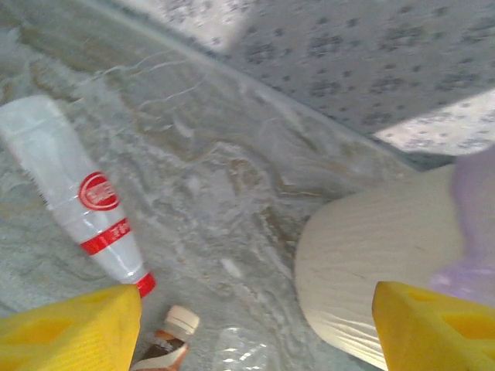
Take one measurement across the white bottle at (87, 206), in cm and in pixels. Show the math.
Real size ≈ 20.4 cm
Opposite edges: (14, 101), (147, 293)
Size in the image = √((147 − 14)² + (293 − 101)²) = 234 px
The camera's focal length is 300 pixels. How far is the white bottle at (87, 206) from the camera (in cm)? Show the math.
Depth = focal length × real size ÷ size in the image = 300 × 20.4 ÷ 234 = 26.2 cm
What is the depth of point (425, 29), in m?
0.336
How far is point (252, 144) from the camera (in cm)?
42.0
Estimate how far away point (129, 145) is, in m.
0.339
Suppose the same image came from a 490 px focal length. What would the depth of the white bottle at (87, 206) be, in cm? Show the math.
Depth = focal length × real size ÷ size in the image = 490 × 20.4 ÷ 234 = 42.7 cm
